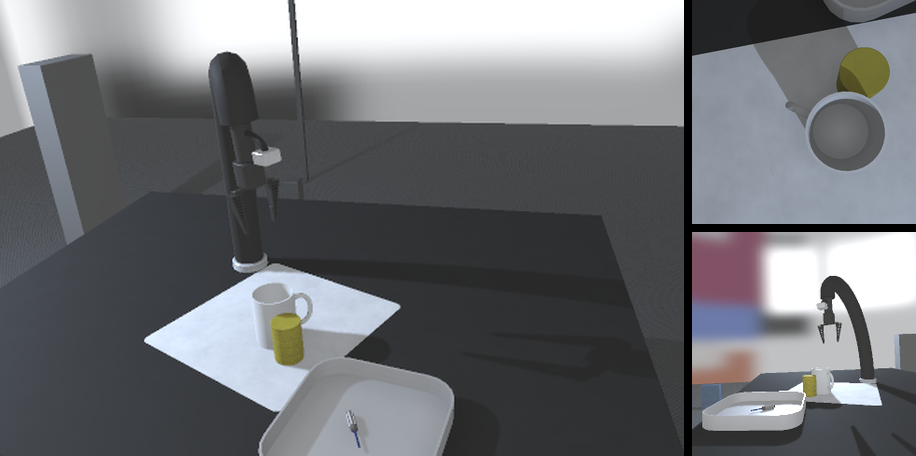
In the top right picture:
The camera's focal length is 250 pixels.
Query: At what distance from the camera does the spot at column 777, row 182 appear? Roughly is fine. Don't use digits.
Result: three hundred seventy-five millimetres
Query: At what distance from the camera does the cylinder located at column 863, row 72 appear? Roughly is fine. Don't use digits.
Result: two hundred ninety-one millimetres
Query: At what distance from the camera does the spot at column 719, row 213 appear? Roughly is fine. Don't use digits.
Result: three hundred eighty millimetres
Query: At what distance from the camera does the spot at column 760, row 93 appear? Roughly is fine. Don't use digits.
Result: three hundred eighty-seven millimetres
Query: At what distance from the camera does the spot at column 905, row 53 appear? Roughly is fine. Don't use digits.
Result: three hundred seventy-one millimetres
